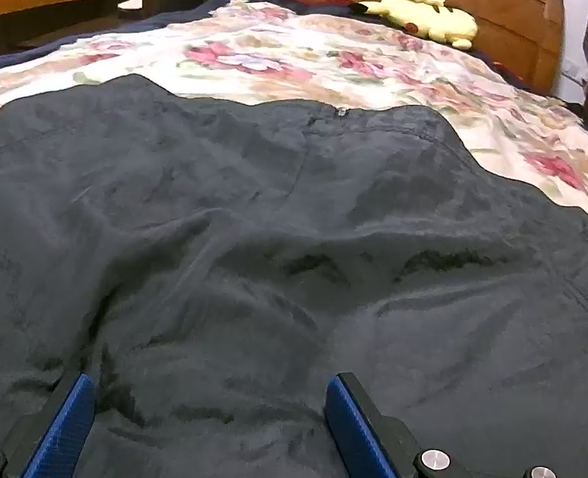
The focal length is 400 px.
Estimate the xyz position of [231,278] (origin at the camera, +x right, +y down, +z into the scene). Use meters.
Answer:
(-0.021, 0.013, 0.136)

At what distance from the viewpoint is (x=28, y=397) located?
0.084 meters

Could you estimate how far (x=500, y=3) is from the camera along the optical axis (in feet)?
4.309

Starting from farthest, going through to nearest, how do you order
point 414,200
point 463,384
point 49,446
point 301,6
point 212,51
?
1. point 301,6
2. point 212,51
3. point 414,200
4. point 463,384
5. point 49,446

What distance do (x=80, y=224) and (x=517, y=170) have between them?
1.534ft

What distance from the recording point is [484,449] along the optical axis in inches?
3.85

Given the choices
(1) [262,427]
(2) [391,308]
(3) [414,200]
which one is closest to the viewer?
(1) [262,427]

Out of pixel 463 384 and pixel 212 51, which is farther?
pixel 212 51

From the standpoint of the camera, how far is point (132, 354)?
10.7cm

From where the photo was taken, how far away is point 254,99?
460 mm

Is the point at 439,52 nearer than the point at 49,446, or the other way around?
the point at 49,446

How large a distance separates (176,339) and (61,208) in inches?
2.98

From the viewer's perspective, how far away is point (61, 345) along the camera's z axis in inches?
3.90

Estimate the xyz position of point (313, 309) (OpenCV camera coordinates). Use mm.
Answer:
(7, 25, 144)

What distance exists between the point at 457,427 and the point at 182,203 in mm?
133

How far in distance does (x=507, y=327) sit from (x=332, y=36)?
1150 millimetres

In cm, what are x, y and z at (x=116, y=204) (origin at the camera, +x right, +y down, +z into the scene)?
(-7.1, -1.4, 15.3)

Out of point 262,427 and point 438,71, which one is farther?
point 438,71

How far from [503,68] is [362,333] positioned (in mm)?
1548

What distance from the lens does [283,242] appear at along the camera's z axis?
151mm

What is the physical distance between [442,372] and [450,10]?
1.568 metres

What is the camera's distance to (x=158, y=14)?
1103 mm

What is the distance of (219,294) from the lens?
127 millimetres
